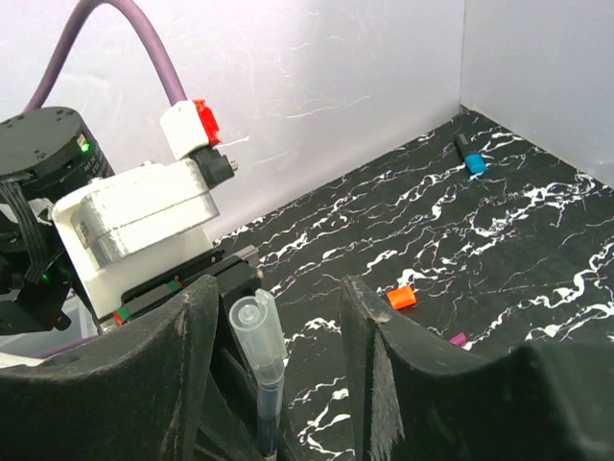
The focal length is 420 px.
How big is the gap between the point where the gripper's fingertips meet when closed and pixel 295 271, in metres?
0.507

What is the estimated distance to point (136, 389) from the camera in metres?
0.071

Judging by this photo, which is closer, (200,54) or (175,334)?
(175,334)

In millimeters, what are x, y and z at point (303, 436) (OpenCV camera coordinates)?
(-4, 242, 485)

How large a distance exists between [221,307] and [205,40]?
1.626 ft

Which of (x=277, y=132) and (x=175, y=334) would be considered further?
(x=277, y=132)

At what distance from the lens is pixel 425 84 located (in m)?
0.796

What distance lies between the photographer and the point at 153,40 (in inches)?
6.65

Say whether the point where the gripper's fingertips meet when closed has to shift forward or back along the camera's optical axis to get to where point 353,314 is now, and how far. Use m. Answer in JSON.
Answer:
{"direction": "back", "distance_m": 0.038}

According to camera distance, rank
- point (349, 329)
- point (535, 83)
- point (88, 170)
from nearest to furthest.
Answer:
point (349, 329) < point (88, 170) < point (535, 83)

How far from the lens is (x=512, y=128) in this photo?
0.773 m

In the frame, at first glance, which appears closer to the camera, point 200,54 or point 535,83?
point 200,54

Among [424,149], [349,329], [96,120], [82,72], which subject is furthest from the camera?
[424,149]

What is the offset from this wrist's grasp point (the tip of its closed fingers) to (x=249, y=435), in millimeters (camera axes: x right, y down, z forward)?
(-15, 73, 36)

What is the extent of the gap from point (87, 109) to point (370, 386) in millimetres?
587

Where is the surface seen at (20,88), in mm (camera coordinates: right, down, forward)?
(-352, -174, 500)

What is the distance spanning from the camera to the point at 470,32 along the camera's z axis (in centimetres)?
75.7

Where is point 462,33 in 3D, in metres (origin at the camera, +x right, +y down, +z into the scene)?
(0.286, -0.362, 0.767)

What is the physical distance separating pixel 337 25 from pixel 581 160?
446 mm

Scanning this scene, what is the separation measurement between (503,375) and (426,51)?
0.811m

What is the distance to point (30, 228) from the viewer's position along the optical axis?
19.4 centimetres

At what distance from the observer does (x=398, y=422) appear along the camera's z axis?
2.56 inches

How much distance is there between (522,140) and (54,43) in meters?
0.739

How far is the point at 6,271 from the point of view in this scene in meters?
0.230

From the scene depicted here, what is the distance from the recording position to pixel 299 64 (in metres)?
0.652

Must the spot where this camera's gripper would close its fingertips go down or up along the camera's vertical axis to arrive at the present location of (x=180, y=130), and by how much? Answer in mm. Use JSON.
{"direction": "up", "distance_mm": 58}

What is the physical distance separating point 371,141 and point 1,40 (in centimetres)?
58.1
